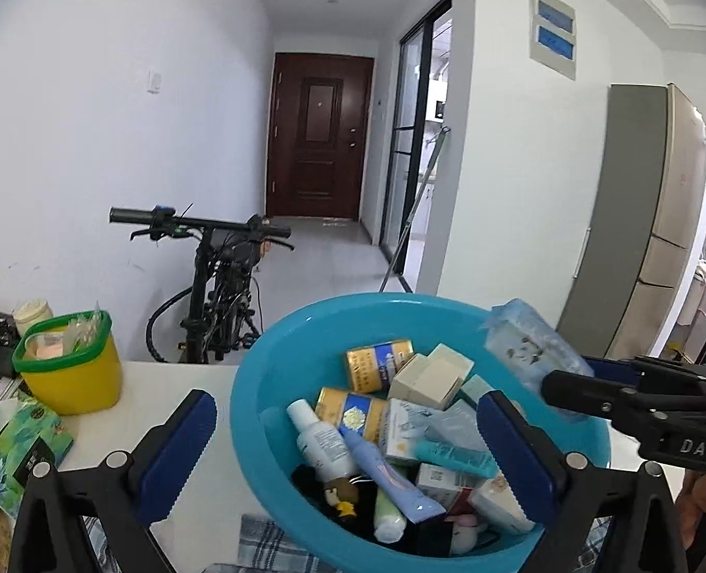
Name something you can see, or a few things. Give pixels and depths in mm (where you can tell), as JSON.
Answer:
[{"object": "white bottle", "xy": [322, 441], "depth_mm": 249}, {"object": "blue basin", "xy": [252, 416], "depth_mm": 205}, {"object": "green tissue pack", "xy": [18, 441]}, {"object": "bicycle", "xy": [224, 273], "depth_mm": 1183}]

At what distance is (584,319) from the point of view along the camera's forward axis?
152.0cm

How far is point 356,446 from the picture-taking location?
0.245 metres

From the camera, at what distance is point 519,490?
70mm

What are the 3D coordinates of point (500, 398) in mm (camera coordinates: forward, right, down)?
(99, 53, 39)

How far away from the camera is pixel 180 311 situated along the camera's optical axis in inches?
54.60

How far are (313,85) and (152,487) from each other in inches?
162.97

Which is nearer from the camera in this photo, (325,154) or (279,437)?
(279,437)

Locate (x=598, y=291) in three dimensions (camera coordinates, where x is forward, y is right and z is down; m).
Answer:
(1.410, 1.404, 0.008)

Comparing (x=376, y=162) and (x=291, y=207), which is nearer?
(x=376, y=162)

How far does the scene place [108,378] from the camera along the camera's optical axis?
272 millimetres

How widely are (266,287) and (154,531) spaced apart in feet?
7.253

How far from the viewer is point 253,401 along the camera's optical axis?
22.0cm

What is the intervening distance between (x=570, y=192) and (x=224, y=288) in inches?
70.03

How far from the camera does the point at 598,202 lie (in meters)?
1.374

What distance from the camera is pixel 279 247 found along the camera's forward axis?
3.088m

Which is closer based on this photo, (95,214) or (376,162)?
(95,214)

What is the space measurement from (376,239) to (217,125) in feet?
6.807
